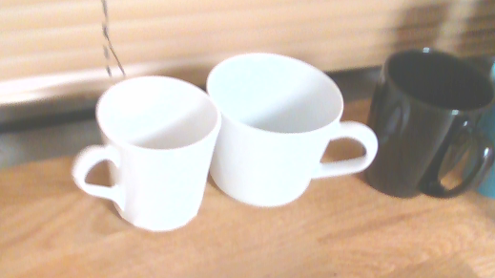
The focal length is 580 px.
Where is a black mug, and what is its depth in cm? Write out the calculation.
Location: (431, 96)
Opposite edges: (429, 195), (431, 49)
Apparent size = √((431 − 429)² + (195 − 49)²) = 146 px
Physical size ≈ 11.4 cm
Distance from the camera = focal length × physical size / apparent size = 580 × 11.4 / 146 = 45.3 cm
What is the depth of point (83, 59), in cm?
49.5
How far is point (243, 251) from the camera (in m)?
0.414
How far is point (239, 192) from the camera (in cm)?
43.9
